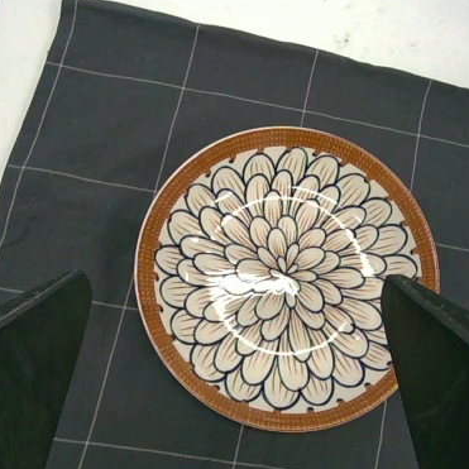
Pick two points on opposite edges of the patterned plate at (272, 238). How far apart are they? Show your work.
Actual size: about 20.3 cm
Opposite edges: (224, 414), (339, 139)
Size in the image = sqrt((339 - 224)^2 + (414 - 139)^2) = 298 px
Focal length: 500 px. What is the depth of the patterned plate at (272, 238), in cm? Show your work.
Depth = focal length * actual size / size in the image = 500 * 20.3 / 298 = 34.1 cm
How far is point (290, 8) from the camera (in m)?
0.421
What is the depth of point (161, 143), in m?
0.376
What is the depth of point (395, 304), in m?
0.137
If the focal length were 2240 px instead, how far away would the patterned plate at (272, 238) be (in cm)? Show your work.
Depth = focal length * actual size / size in the image = 2240 * 20.3 / 298 = 152.6 cm
